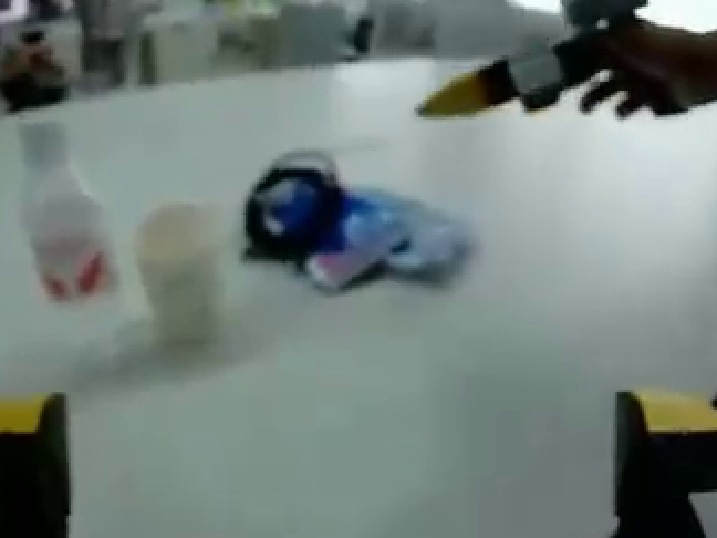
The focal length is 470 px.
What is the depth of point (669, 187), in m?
0.604
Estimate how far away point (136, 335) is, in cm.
32.9
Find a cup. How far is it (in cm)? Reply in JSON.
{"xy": [175, 242], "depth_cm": 30.8}
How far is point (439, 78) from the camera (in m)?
1.191
